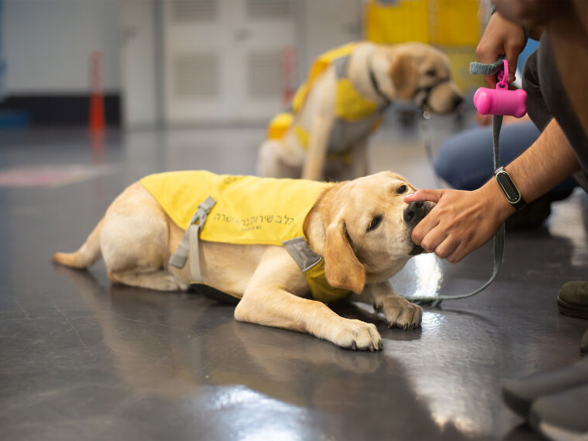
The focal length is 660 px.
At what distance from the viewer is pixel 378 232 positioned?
1787mm

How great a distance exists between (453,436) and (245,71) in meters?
12.9

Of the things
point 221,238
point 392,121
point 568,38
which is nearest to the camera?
point 568,38

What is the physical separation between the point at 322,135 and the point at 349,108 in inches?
8.9

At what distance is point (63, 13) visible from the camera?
46.7 feet

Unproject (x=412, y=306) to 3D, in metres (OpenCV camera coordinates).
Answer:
(0.33, 0.24, 1.87)

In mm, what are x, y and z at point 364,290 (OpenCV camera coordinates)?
(215, 214, 2028)

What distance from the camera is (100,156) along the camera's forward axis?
23.0 feet

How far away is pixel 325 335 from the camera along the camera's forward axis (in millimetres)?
1707

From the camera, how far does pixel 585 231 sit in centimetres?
310

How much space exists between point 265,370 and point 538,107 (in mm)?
1120

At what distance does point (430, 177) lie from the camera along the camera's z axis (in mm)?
5038

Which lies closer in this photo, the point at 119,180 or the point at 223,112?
the point at 119,180

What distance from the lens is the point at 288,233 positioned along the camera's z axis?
1.95 meters

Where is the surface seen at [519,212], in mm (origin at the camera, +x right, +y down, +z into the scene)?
(1084, -39, 3168)

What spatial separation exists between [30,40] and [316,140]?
1259cm

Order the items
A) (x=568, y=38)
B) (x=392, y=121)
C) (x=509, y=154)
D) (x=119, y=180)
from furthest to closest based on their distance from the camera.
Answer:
(x=392, y=121) > (x=119, y=180) > (x=509, y=154) > (x=568, y=38)

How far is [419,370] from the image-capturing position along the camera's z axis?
1.52 meters

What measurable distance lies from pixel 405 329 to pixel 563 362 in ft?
1.42

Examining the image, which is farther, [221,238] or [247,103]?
[247,103]

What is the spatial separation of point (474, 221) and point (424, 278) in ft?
2.61

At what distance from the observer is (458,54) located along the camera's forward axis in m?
7.92
